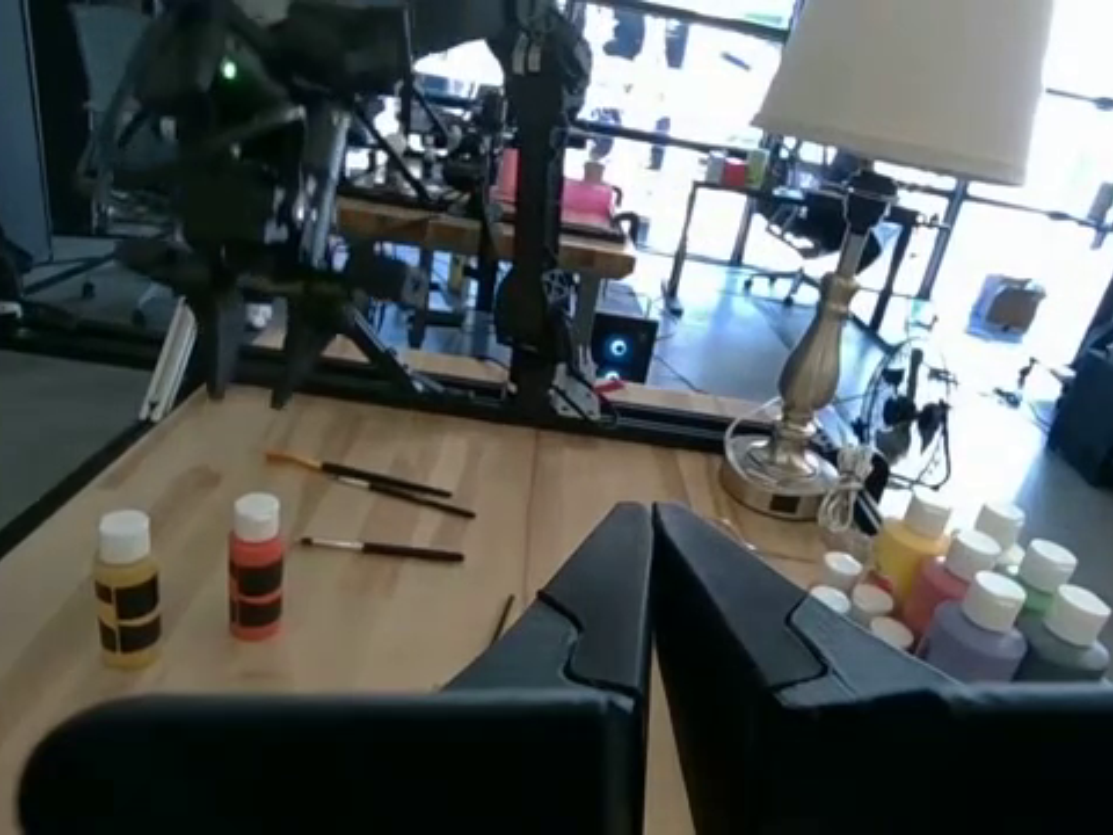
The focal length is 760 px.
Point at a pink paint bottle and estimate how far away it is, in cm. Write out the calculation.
Location: (944, 581)
Edges: (904, 621), (990, 535)
Apparent size = √((990 − 904)² + (621 − 535)²) = 122 px
Actual size ≈ 7.6 cm
Distance = focal length × actual size ÷ apparent size = 760 × 7.6 ÷ 122 = 47.3 cm
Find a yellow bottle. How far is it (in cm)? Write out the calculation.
Location: (912, 541)
Edges: (882, 576), (943, 503)
Apparent size = √((943 − 882)² + (576 − 503)²) = 95 px
Actual size ≈ 6.4 cm
Distance = focal length × actual size ÷ apparent size = 760 × 6.4 ÷ 95 = 51.2 cm
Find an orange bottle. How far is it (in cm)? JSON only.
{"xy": [258, 567], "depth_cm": 48.0}
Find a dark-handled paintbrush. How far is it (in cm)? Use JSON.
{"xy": [381, 548], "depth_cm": 61.8}
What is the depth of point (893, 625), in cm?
47.1
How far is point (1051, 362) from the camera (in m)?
4.29
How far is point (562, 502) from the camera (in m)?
0.74
